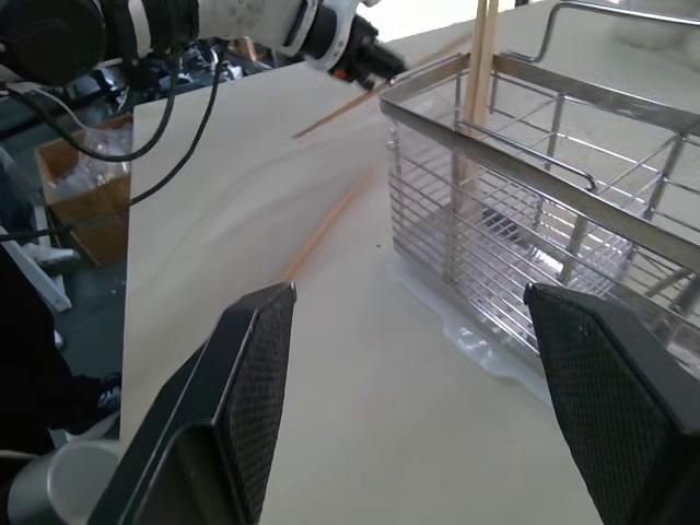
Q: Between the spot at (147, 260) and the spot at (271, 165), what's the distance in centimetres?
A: 16.4 centimetres.
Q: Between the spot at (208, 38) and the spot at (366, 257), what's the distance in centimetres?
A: 22.7 centimetres.
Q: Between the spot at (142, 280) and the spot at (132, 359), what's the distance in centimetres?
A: 8.2 centimetres.
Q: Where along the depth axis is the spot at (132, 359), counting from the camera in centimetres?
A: 31.8 centimetres.
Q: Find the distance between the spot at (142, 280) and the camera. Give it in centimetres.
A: 37.4 centimetres.
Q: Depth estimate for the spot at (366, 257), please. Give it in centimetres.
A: 35.2 centimetres.
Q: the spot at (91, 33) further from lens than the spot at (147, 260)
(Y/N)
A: N.
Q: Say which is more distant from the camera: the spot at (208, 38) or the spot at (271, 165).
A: The spot at (271, 165).
